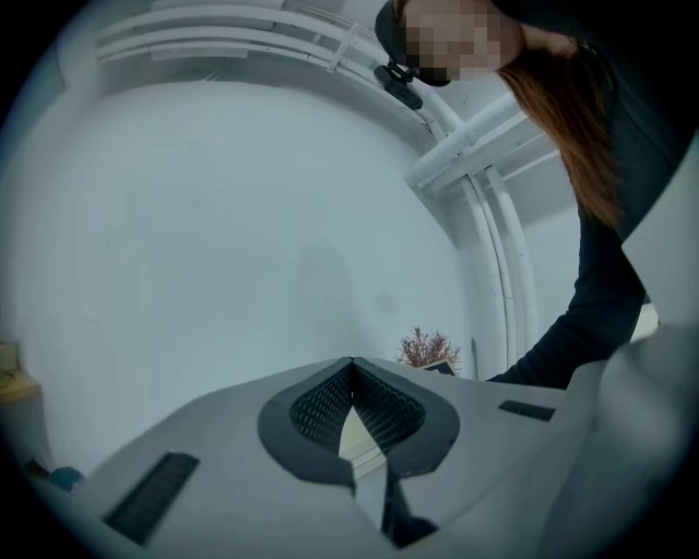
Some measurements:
| the point at (450, 188) depth estimate (mm) | 1174 |
| camera range to the point at (245, 361) (mm) | 458 |
| 3D dist the point at (270, 227) to the point at (450, 188) (mm) | 1425 |
| the point at (414, 145) camera depth (mm) | 1317 |
| estimated depth of the point at (297, 352) (mm) | 546 |
| the point at (414, 142) observed depth (mm) | 1338 |
| depth to the point at (426, 180) (mm) | 1138 |
